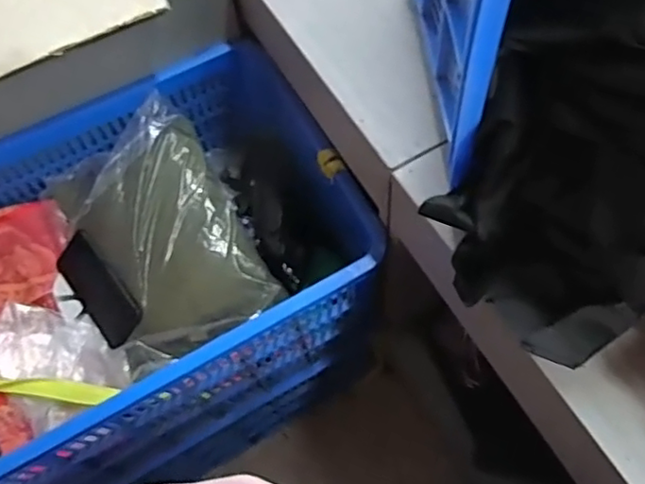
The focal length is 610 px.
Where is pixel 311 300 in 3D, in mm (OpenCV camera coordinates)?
(-12, 66, 730)

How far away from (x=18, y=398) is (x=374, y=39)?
0.662m

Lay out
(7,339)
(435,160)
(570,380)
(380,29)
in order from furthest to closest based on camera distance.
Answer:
(7,339) → (380,29) → (435,160) → (570,380)

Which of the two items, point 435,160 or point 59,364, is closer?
point 435,160

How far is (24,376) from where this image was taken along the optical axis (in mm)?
854

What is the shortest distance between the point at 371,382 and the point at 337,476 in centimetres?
18.7

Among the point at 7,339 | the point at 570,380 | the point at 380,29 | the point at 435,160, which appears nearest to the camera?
the point at 570,380

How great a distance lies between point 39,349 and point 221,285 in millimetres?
266

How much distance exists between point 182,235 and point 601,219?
57.2cm

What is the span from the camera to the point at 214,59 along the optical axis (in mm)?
882

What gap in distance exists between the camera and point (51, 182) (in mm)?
909

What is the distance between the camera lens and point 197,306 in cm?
83.5

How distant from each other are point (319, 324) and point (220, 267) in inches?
6.09

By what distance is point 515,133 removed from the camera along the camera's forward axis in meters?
0.463

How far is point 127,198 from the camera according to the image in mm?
861

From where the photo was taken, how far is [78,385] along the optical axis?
2.883 ft

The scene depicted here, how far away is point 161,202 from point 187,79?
0.185 metres

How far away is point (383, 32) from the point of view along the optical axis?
735 millimetres

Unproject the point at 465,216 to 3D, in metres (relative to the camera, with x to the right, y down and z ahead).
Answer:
(0.118, -0.023, 0.498)

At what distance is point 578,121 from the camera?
0.434 metres

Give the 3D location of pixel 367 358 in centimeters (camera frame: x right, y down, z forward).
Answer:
(9.2, 22.4, 121.9)

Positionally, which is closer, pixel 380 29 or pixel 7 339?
pixel 380 29

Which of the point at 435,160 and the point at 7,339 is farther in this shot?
the point at 7,339
